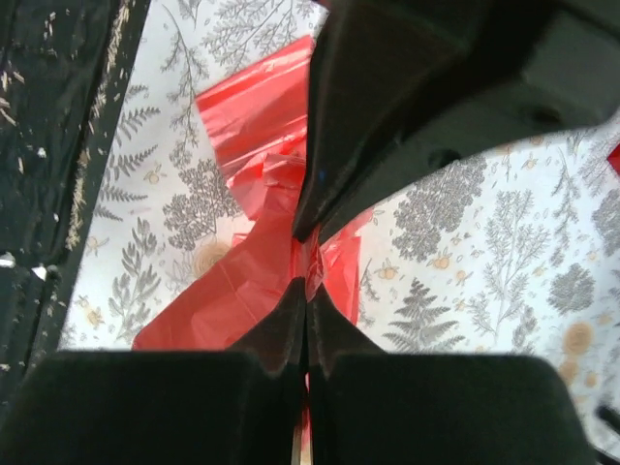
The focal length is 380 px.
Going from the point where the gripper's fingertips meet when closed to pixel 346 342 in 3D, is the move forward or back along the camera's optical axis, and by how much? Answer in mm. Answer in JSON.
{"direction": "back", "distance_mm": 64}

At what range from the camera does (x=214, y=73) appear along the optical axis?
32.1cm

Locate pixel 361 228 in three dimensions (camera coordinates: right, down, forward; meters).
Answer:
(0.049, -0.008, 0.363)

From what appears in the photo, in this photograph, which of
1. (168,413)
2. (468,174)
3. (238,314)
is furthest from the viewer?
(468,174)

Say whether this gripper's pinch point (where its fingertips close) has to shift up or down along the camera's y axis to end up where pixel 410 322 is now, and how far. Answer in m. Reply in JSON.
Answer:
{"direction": "down", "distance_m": 0.067}

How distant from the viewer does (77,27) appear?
0.298m

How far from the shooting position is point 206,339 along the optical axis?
0.602 feet

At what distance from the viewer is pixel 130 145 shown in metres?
0.312

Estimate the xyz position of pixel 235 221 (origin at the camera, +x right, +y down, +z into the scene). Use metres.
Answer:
(-0.066, -0.014, 0.337)

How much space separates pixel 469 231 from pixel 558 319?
0.519ft

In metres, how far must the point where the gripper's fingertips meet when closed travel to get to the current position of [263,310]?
0.035

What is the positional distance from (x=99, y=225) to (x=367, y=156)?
277mm

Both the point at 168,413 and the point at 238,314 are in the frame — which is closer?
the point at 168,413

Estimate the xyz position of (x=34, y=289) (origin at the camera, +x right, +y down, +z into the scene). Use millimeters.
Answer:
(-229, 43, 312)

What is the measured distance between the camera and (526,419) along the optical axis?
3.0 centimetres

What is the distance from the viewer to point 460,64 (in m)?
0.078

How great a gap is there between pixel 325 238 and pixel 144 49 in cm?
25.3

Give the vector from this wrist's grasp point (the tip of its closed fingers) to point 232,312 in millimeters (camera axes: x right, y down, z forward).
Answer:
(-36, 17, 33)

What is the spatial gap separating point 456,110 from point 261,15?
29.9 centimetres

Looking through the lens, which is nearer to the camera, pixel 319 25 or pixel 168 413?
pixel 168 413

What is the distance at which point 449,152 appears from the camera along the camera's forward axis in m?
0.103

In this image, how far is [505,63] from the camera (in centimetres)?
6.8

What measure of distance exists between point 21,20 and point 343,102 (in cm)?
32.7

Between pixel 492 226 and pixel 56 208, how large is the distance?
1.337 feet

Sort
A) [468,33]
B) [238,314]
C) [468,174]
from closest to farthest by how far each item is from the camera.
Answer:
[468,33], [238,314], [468,174]

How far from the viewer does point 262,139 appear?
332 mm
